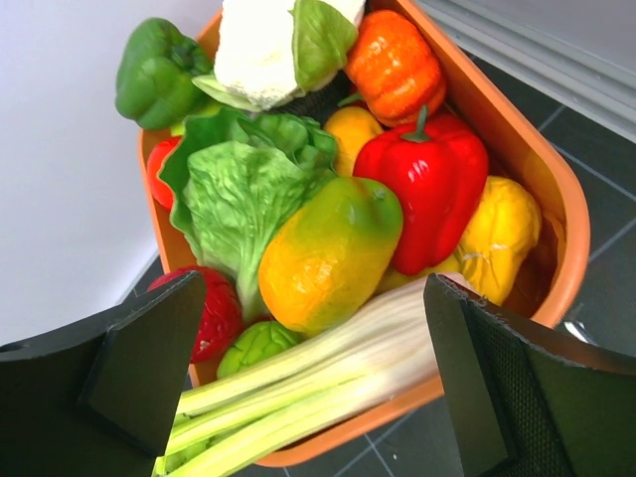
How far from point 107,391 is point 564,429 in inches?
3.53

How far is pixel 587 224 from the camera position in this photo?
173mm

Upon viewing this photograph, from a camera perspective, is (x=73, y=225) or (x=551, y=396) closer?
(x=551, y=396)

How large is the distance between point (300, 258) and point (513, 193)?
0.465ft

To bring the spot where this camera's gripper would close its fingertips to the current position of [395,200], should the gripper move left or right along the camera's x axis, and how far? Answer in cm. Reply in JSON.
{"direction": "right", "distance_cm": 4.3}

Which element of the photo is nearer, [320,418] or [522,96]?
[320,418]

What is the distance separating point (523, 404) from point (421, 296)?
0.15 metres

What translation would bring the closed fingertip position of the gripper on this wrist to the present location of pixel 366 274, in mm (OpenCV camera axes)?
(27, 1, 56)

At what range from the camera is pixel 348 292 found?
208 mm

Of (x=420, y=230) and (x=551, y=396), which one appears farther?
(x=420, y=230)

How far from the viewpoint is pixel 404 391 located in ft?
0.68

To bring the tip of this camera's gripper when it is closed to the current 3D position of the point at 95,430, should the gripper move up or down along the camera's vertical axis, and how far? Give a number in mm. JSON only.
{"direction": "down", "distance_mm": 22}

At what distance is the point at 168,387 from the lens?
116mm

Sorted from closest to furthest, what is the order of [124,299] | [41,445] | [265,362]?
[41,445], [265,362], [124,299]

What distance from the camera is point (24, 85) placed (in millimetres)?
386

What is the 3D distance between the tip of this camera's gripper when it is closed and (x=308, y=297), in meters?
0.06

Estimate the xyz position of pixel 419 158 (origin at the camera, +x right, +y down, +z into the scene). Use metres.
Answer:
(0.054, -0.043, 0.208)

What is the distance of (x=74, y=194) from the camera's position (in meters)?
0.49

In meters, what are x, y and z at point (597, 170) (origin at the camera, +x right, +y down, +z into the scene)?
(0.231, -0.056, 0.320)

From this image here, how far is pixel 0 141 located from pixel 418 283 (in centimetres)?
45.5

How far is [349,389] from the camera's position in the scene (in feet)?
0.71

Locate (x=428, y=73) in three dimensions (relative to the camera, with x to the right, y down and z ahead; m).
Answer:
(0.070, -0.106, 0.249)

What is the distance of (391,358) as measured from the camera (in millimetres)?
216

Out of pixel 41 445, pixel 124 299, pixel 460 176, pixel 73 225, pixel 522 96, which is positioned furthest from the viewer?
pixel 124 299

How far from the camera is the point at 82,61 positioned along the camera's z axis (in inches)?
15.64

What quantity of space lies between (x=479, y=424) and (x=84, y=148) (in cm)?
50.7

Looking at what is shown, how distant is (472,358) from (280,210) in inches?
6.29
